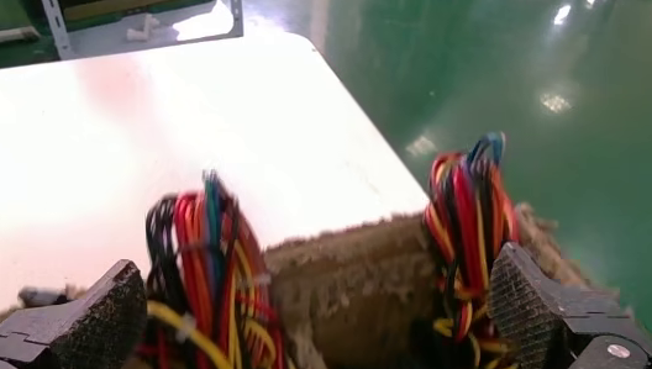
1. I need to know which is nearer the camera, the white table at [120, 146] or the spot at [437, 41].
the white table at [120, 146]
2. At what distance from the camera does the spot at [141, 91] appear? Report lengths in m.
about 0.790 metres
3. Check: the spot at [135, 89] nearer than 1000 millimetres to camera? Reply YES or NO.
YES
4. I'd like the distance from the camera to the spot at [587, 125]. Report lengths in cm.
about 204.1 centimetres
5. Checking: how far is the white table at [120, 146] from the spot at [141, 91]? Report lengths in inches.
about 5.2 inches
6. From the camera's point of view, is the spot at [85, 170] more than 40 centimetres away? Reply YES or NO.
YES
